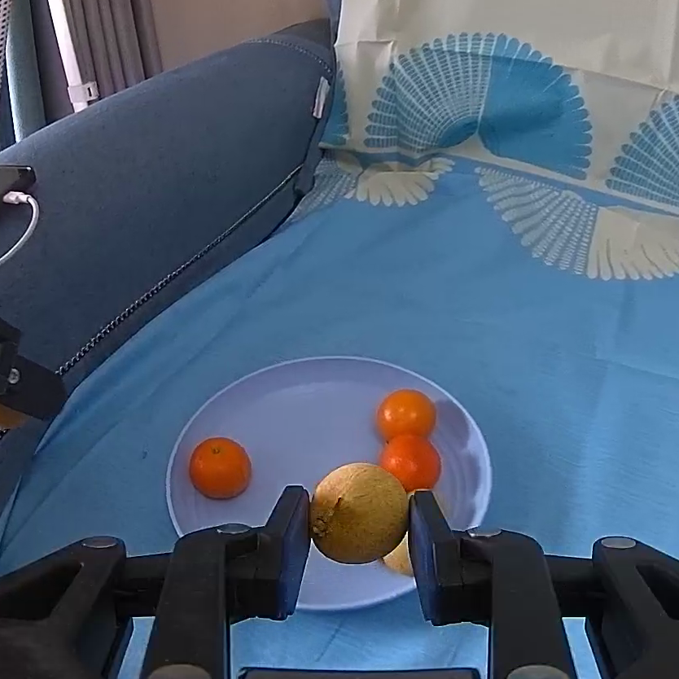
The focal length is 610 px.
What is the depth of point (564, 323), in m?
0.486
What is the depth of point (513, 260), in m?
0.547
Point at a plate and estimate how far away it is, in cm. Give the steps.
Position in the image: (301, 416)
Edges: (174, 446), (484, 441)
Size in the image = sqrt((484 - 174)^2 + (446 - 441)^2) = 310 px
Physical size ≈ 19.4 cm
Depth = focal length * physical size / size in the image = 610 * 19.4 / 310 = 38.2 cm
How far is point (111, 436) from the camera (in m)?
0.410
